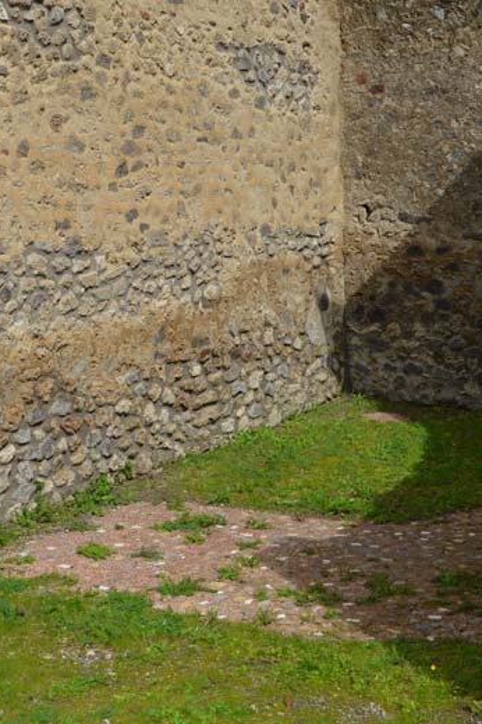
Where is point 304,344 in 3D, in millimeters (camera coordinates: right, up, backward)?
(679, 195, -11407)

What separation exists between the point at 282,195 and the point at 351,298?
186 cm

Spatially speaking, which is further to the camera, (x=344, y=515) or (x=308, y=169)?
(x=308, y=169)

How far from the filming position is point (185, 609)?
6580 mm

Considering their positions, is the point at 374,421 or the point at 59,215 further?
the point at 374,421

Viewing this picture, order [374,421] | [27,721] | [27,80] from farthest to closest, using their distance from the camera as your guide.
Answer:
[374,421]
[27,80]
[27,721]

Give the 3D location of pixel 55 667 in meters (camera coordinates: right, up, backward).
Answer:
(-0.99, -1.60, -5.82)

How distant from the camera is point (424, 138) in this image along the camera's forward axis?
11.4 metres

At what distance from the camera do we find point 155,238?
357 inches

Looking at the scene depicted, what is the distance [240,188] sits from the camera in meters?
10.2

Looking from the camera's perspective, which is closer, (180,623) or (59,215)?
(180,623)

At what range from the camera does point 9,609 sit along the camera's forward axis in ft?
20.9

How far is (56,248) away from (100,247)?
21.7 inches

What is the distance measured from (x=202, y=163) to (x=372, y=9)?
3.32 meters

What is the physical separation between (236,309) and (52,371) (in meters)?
2.71

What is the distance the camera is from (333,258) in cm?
1185

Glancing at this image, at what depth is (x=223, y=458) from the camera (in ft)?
32.0

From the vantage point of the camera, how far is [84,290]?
27.2 feet

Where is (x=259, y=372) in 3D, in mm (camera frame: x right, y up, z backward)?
(188, -95, -10700)

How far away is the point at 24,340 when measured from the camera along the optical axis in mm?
7723

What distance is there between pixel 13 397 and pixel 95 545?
1.20 metres

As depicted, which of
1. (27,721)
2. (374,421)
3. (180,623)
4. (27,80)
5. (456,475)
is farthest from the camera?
(374,421)

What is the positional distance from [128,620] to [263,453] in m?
3.80
